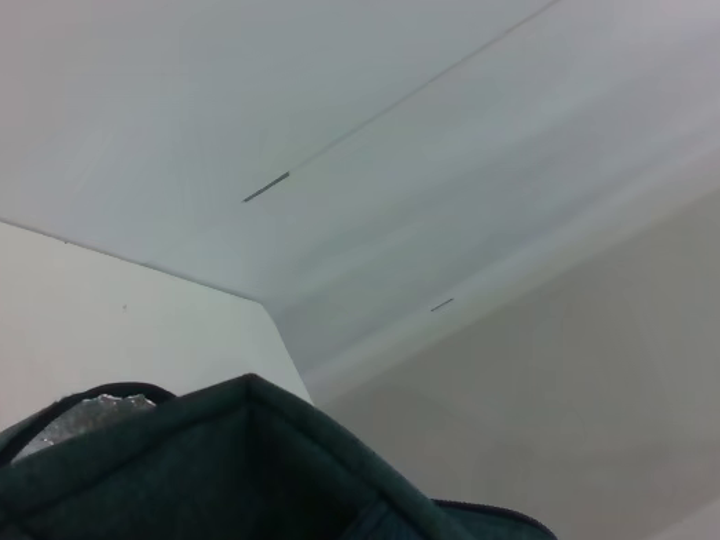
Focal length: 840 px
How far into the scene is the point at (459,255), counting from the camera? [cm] about 108.1 cm
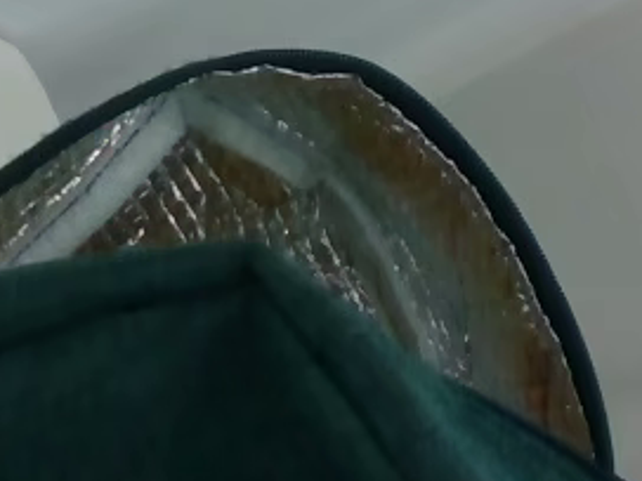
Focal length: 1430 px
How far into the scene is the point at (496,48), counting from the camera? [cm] about 134.2 cm
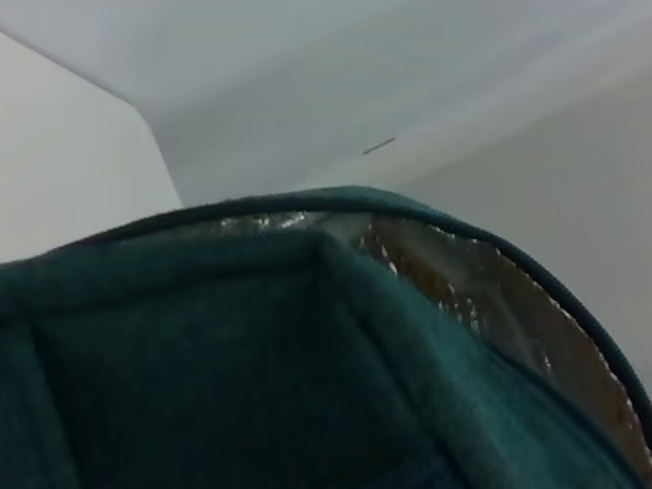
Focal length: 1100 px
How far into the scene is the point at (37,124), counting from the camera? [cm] about 61.9 cm
